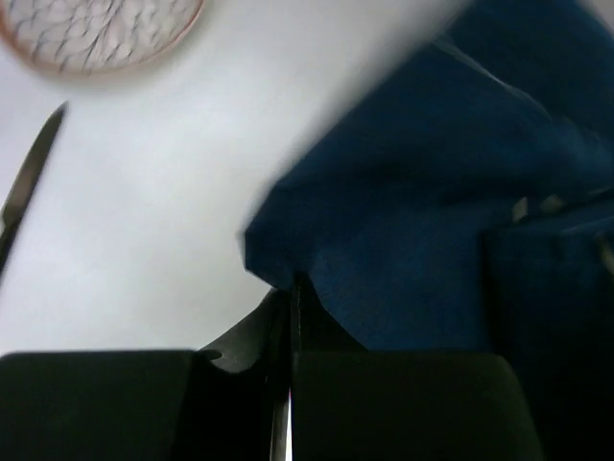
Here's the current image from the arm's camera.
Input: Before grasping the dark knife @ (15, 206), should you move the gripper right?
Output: no
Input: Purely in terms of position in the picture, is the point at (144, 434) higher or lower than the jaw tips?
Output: The point at (144, 434) is lower in the picture.
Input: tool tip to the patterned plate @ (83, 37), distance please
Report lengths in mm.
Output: Estimated at 339mm.
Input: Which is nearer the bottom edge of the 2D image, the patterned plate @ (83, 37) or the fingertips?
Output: The fingertips are closer to the bottom edge than the patterned plate @ (83, 37).
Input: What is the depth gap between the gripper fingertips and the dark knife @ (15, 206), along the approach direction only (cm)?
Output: 15.1cm.
